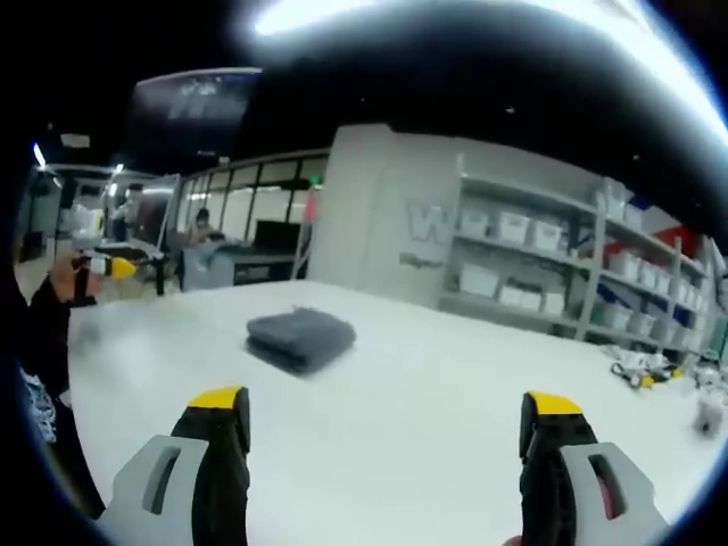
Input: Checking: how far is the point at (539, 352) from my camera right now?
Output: About 0.684 m.
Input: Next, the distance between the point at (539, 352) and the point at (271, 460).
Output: About 0.837 m.
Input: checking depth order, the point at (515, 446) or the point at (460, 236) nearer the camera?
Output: The point at (515, 446).
